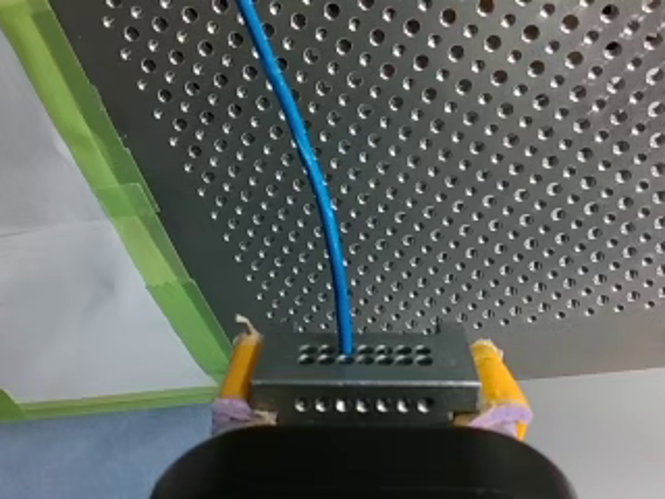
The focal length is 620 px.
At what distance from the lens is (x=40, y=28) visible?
15.20 inches

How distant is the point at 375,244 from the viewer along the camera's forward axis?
44.2 cm

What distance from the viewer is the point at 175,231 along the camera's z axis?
46.8cm

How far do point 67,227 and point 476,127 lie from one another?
1.038ft

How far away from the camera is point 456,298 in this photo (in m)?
0.464

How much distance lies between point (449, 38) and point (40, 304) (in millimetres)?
419

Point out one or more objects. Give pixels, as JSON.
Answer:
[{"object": "black connector", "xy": [366, 375]}, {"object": "blue cable", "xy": [316, 175]}]

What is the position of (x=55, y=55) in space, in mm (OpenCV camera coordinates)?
(-169, -119, 395)

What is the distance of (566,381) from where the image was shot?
0.524 m

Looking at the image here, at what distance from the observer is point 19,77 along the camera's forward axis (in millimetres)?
412

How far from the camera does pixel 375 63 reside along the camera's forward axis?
361mm

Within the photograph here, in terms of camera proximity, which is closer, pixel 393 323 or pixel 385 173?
pixel 385 173

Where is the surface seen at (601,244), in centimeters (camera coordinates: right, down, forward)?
(17.8, -0.3, 40.8)

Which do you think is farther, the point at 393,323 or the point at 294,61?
the point at 393,323

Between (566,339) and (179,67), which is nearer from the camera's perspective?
(179,67)

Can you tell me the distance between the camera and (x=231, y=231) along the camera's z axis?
1.504 ft

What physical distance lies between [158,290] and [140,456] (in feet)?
1.041

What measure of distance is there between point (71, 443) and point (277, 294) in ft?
1.341
